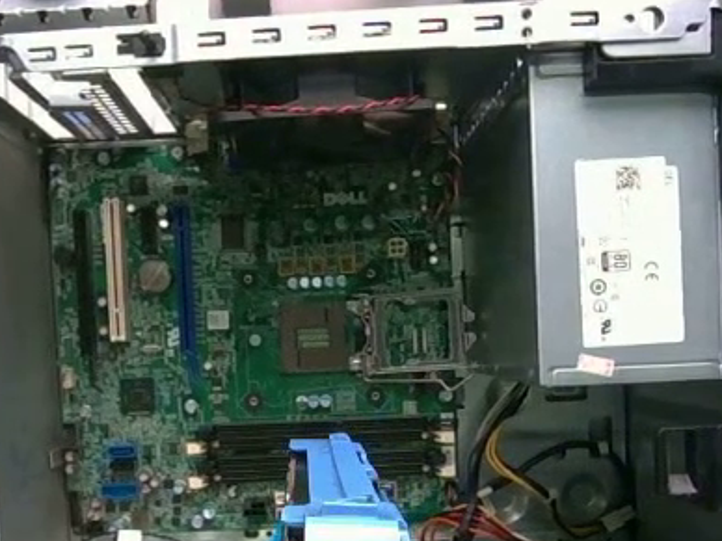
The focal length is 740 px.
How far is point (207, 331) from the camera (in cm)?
45.4
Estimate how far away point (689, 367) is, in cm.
30.9
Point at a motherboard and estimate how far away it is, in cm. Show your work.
Position in the image: (248, 309)
Edges: (61, 344), (464, 329)
Apparent span = √((464 − 61)² + (344 − 329)²) = 403 px
Real span ≈ 24.5 cm
Depth = focal length × real span / apparent span = 740 × 24.5 / 403 = 45.0 cm
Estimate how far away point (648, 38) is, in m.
0.289
